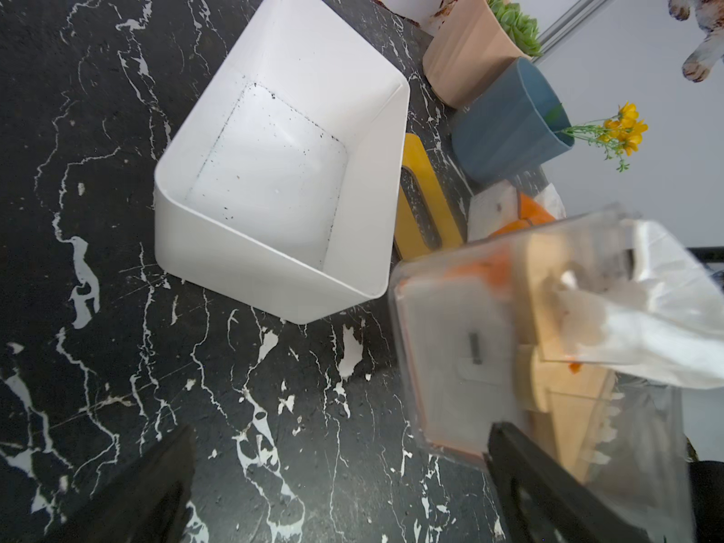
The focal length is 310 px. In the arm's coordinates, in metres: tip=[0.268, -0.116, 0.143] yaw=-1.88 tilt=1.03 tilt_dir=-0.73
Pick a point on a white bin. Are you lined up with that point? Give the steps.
White bin: pixel (279, 167)
Going straight down, the gripper lands at: (232, 427)
Gap right in the image ≈ 0.011 m
Gap up in the image ≈ 0.200 m
Image right, in the arm's axes = (cos(yaw), sin(yaw)) = (cos(-1.88), sin(-1.88)) = (-0.304, -0.953)
Image up, in the arm's axes = (-sin(yaw), cos(yaw)) = (0.953, -0.304)
Move = gap right * image right + gap up * image up = 0.011 * (-0.304, -0.953) + 0.200 * (0.953, -0.304) = (0.187, -0.071) m
Target = tip + move = (0.268, -0.116) + (0.187, -0.071) = (0.455, -0.187) m
Distance to move = sqrt(0.187^2 + (-0.071)^2) = 0.200 m
Lined up (within 0.02 m)? 0.200 >= 0.02, so no
